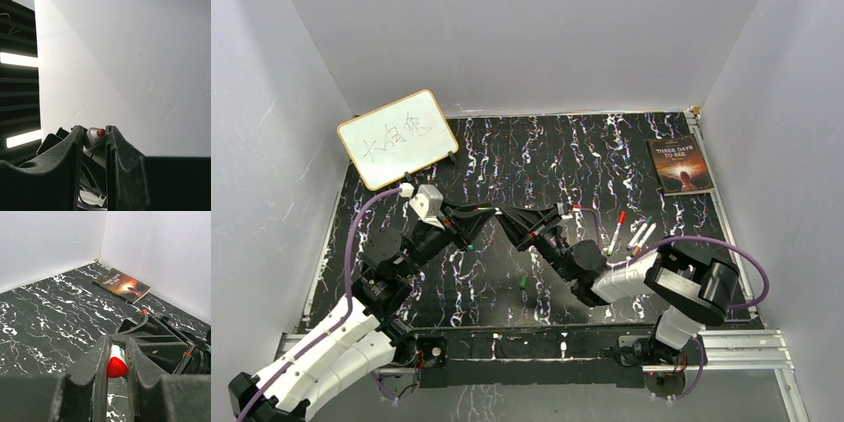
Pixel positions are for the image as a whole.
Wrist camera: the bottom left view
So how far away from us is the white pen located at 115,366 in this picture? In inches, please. approximately 4.4 in
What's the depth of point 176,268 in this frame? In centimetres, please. approximately 74.7 cm
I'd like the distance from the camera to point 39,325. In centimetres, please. approximately 57.5 cm
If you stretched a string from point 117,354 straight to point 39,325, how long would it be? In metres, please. approximately 0.497 m
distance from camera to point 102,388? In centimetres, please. approximately 8.0 cm
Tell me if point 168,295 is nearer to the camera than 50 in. yes
